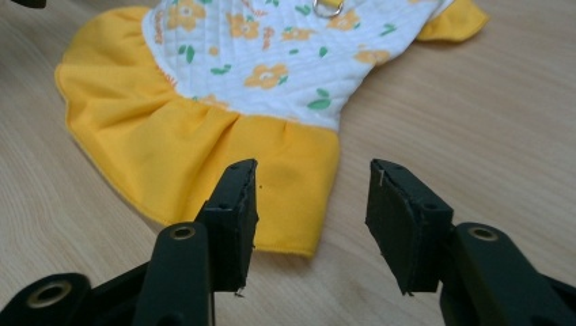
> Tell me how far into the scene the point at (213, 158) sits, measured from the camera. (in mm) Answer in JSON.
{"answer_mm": 161}
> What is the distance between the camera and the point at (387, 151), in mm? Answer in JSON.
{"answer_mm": 178}
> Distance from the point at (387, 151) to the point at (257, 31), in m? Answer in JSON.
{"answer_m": 0.142}
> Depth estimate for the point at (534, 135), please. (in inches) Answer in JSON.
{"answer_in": 7.1}
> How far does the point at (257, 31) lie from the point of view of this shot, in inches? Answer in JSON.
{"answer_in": 9.3}
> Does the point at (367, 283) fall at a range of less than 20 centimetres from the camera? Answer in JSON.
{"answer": true}
